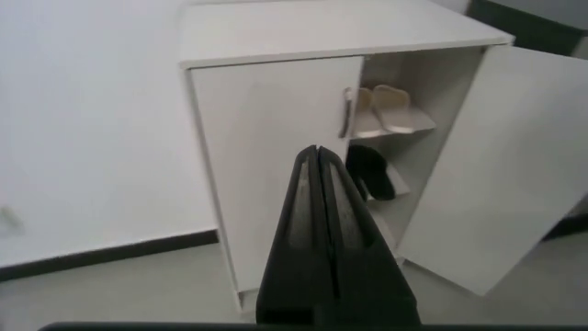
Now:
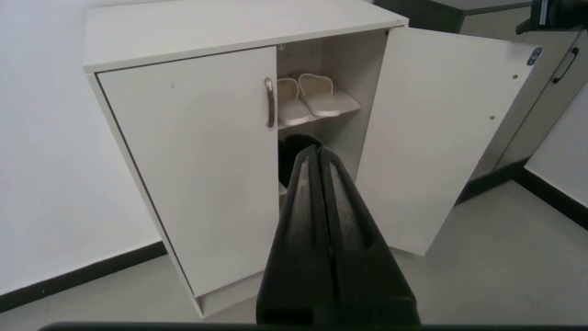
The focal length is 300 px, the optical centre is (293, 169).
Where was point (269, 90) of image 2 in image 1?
[347, 100]
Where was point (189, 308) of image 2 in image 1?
[230, 300]
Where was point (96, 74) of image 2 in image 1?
[190, 69]
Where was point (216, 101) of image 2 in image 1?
[294, 106]
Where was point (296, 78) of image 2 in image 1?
[371, 89]
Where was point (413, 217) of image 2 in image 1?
[479, 252]
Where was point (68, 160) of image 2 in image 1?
[146, 143]
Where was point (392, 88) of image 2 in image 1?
[479, 111]
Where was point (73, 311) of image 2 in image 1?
[128, 280]
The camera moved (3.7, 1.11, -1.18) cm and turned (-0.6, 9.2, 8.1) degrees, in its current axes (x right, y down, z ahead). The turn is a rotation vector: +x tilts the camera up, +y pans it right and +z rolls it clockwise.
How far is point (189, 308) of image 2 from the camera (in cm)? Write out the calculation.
In image 1: (230, 300)
Lens distortion: small
Without the rotation = (230, 300) rotated by (0.6, -9.2, -8.1) degrees = (198, 313)
Disparity in x = 198 - 189 = 9 px, too small to triangulate
Depth by eye ≈ 103.9 cm
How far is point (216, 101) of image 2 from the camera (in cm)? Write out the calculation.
In image 1: (294, 106)
Lens distortion: small
Without the rotation = (294, 106) rotated by (0.6, -9.2, -8.1) degrees = (236, 106)
Disparity in x = 236 - 216 = 20 px
Pixels from centre = 236 - 293 = -57 px
Depth = (focal length × move right - pixels from centre × move ahead) / disparity = (300 × 3.7 - (-57) × (-1.18)) / 20 = (1110 - 67.26) / 20 = 1042.74 / 20 = 52.1 cm
